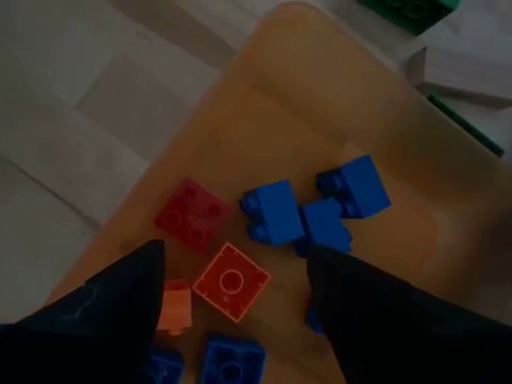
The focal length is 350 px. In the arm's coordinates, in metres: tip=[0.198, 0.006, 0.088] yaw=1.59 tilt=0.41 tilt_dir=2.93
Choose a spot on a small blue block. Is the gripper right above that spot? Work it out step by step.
Small blue block: at (267, 203)
Spot straight below the gripper: (212, 232)
Offset right in the picture ≈ 0.028 m
Offset up in the picture ≈ 0.016 m
Picture right, in the arm's axes = (cos(yaw), sin(yaw)) = (cos(1.59), sin(1.59)) = (-0.019, 1.000)
Picture up, in the arm's axes = (-sin(yaw), cos(yaw)) = (-1.000, -0.019)
Move = offset right · picture right + offset up · picture up = 0.028 · (-0.019, 1.000) + 0.016 · (-1.000, -0.019) = (-0.017, 0.028) m
Target = tip + move = (0.198, 0.006) + (-0.017, 0.028) = (0.181, 0.034) m
Length of the move = √((-0.017)² + 0.028²) = 0.033 m
Lined up (within 0.02 m)? 0.033 ≥ 0.02, so no
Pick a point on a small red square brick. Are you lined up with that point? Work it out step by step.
Small red square brick: at (232, 282)
Spot straight below the gripper: (212, 232)
Offset right in the picture ≈ 0.010 m
Offset up in the picture ≈ -0.027 m
Picture right, in the arm's axes = (cos(yaw), sin(yaw)) = (cos(1.59), sin(1.59)) = (-0.019, 1.000)
Picture up, in the arm's axes = (-sin(yaw), cos(yaw)) = (-1.000, -0.019)
Move = offset right · picture right + offset up · picture up = 0.010 · (-0.019, 1.000) + (-0.027) · (-1.000, -0.019) = (0.027, 0.011) m
Target = tip + move = (0.198, 0.006) + (0.027, 0.011) = (0.225, 0.017) m
Length of the move = √(0.027² + 0.011²) = 0.029 m
Lined up (within 0.02 m)? 0.029 ≥ 0.02, so no
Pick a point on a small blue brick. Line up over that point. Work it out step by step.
Small blue brick: at (350, 182)
Spot straight below the gripper: (212, 232)
Offset right in the picture ≈ 0.076 m
Offset up in the picture ≈ 0.028 m
Picture right, in the arm's axes = (cos(yaw), sin(yaw)) = (cos(1.59), sin(1.59)) = (-0.019, 1.000)
Picture up, in the arm's axes = (-sin(yaw), cos(yaw)) = (-1.000, -0.019)
Move = offset right · picture right + offset up · picture up = 0.076 · (-0.019, 1.000) + 0.028 · (-1.000, -0.019) = (-0.029, 0.075) m
Target = tip + move = (0.198, 0.006) + (-0.029, 0.075) = (0.169, 0.081) m
Length of the move = √((-0.029)² + 0.075²) = 0.080 m
Lined up to begin with (within 0.02 m)? 0.080 ≥ 0.02, so no
